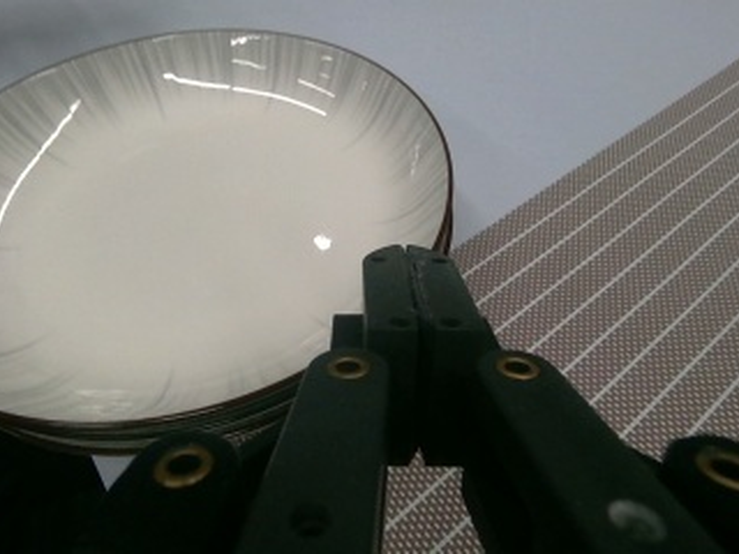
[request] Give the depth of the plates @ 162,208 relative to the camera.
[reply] 21.2 centimeters.
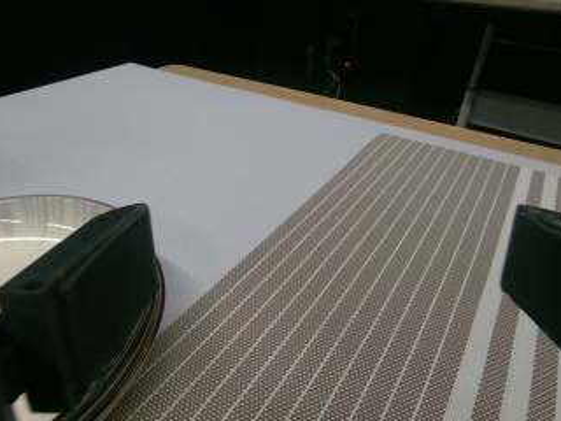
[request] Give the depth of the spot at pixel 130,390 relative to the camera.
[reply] 19.5 centimeters.
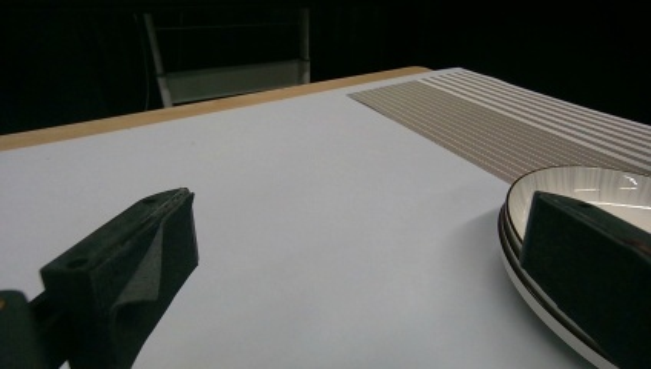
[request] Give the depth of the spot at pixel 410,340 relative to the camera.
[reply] 18.7 centimeters.
